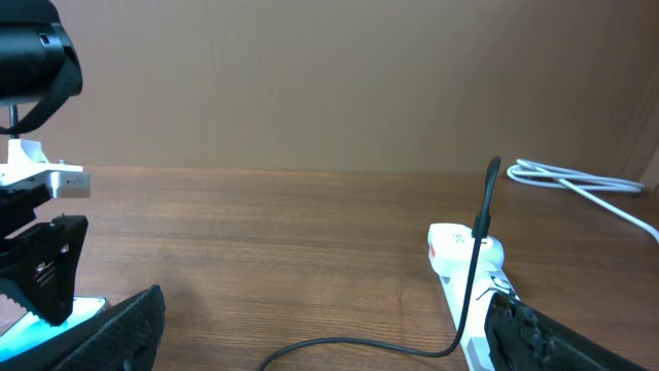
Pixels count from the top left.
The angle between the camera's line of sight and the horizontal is 26 deg.
